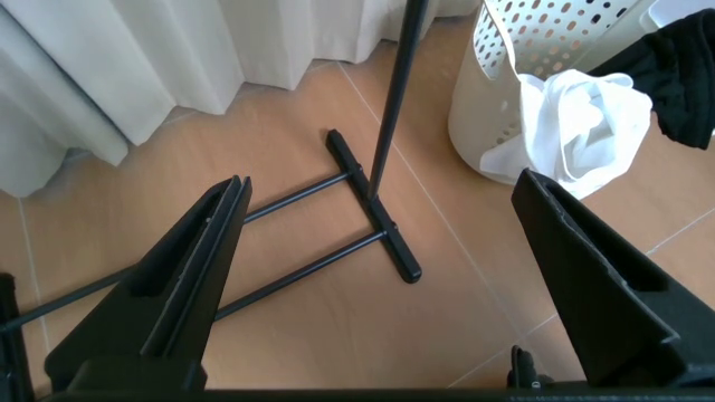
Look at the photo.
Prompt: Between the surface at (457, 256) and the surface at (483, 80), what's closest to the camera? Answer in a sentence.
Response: When the surface at (457, 256) and the surface at (483, 80) are compared by distance to the camera, the closer is the surface at (483, 80).

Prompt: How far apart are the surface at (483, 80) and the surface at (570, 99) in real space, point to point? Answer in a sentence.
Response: The segment joining the surface at (483, 80) and the surface at (570, 99) has a length of 6.1 inches.

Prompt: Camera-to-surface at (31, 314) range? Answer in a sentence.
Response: Relative to the camera, the surface at (31, 314) sits at a depth of 27.0 inches.

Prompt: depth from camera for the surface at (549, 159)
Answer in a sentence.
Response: The distance from the camera to the surface at (549, 159) comes out to 22.5 inches.

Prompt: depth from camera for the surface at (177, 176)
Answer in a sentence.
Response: Seen from the camera, the surface at (177, 176) lies at a depth of 33.1 inches.

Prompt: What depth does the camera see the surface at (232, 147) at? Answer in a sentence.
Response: Looking through the camera, the surface at (232, 147) is about 34.7 inches away.

